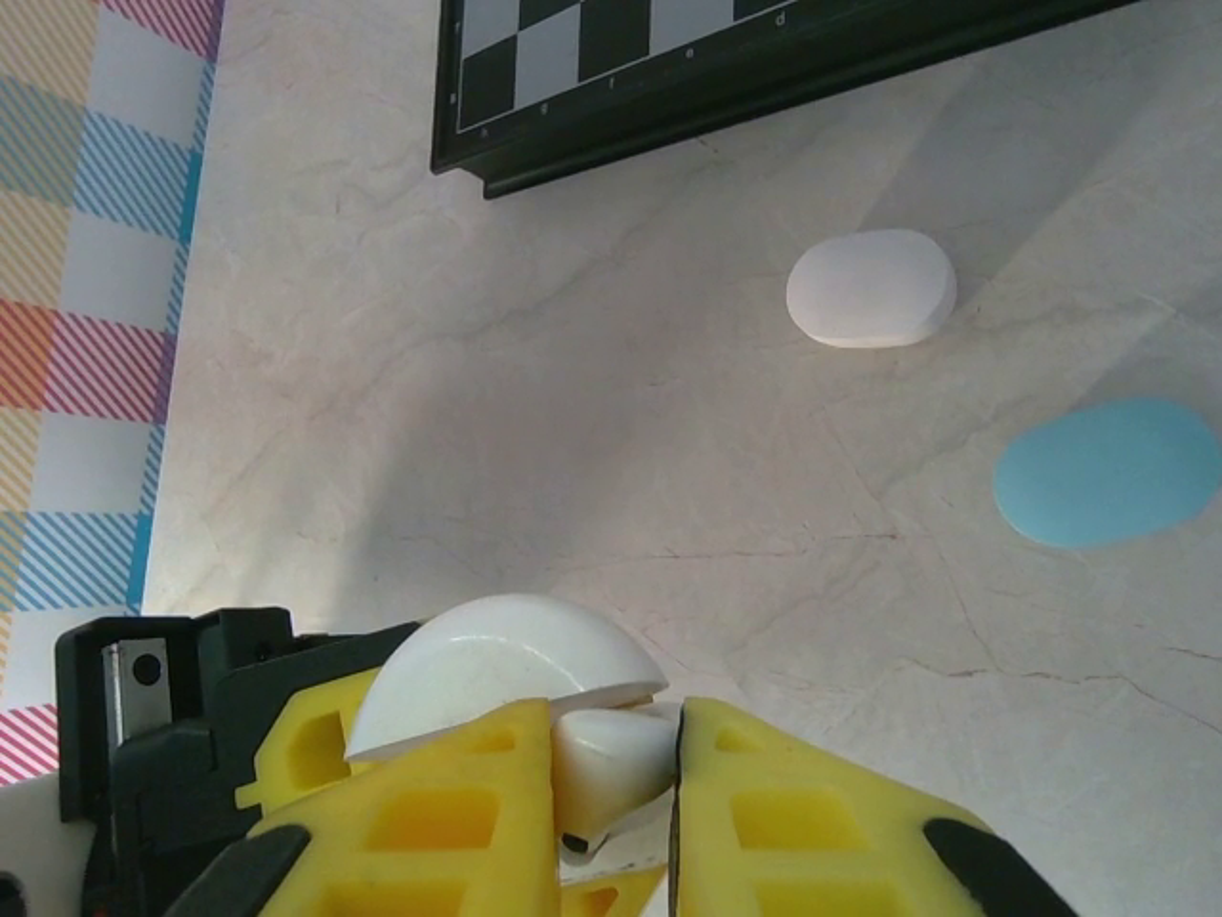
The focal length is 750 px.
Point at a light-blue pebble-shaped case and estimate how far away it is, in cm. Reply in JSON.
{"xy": [1108, 472], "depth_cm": 22.4}
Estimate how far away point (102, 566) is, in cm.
69.0
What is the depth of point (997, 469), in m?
0.24
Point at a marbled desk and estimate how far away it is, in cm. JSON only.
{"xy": [573, 383], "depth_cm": 38.3}
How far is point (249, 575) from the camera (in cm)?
55.4
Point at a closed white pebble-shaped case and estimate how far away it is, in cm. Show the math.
Location: (871, 289)
Edge pixels: (787, 289), (955, 289)
Apparent size = 955 - 787 = 168 px
Real size: about 6.0 cm
Distance = focal length * real size / apparent size = 750 * 6.0 / 168 = 26.8 cm
